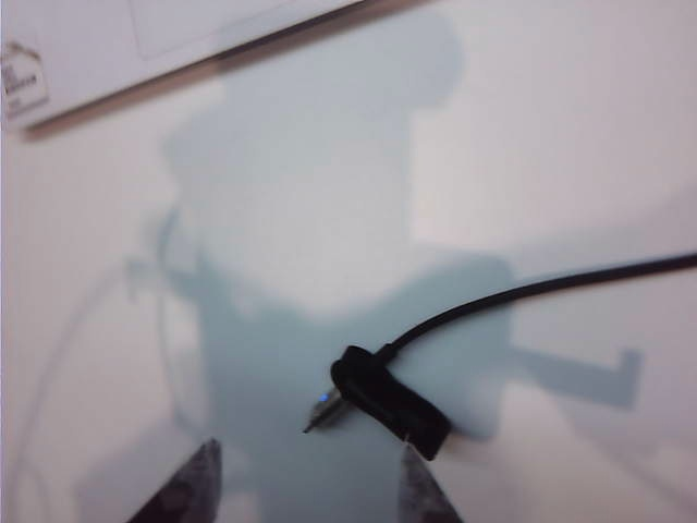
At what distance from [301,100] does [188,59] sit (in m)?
0.048

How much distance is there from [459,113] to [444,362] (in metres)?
0.083

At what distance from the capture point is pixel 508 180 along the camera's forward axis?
15.5 centimetres

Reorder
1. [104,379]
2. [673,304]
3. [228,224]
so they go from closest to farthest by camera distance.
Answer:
[673,304] < [228,224] < [104,379]

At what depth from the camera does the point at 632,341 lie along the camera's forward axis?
0.148 metres

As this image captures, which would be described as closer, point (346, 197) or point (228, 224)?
point (346, 197)

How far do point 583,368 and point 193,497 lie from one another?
12.2cm

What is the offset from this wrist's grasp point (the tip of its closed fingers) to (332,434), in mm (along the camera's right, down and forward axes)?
(0, 32, 100)

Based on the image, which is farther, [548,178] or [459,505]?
[459,505]

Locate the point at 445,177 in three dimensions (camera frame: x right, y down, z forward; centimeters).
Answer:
(3.0, -2.7, 16.3)

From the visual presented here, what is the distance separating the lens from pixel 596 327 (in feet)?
0.496

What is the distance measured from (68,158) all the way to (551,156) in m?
0.210

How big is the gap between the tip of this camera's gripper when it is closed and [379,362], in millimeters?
79

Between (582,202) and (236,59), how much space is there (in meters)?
0.132

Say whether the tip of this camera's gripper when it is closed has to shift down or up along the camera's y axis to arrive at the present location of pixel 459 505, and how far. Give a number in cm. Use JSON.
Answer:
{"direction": "down", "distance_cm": 5.1}

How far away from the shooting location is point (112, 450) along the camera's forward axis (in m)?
0.252

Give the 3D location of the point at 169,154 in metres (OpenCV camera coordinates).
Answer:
(-0.077, -0.044, 0.207)

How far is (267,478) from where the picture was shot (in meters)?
0.213

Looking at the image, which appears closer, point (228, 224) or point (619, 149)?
point (619, 149)

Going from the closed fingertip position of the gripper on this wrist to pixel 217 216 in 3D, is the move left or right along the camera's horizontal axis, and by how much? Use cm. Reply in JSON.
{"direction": "left", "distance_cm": 4.7}

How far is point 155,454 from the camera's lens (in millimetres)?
239

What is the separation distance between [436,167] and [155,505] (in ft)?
0.409

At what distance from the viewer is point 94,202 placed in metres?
0.229

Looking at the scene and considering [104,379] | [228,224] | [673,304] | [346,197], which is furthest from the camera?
[104,379]

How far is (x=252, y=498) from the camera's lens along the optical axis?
0.718 ft

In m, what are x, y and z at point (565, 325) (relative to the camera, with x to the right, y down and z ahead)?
(0.066, 0.020, 0.154)

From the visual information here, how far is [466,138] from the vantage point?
0.158m
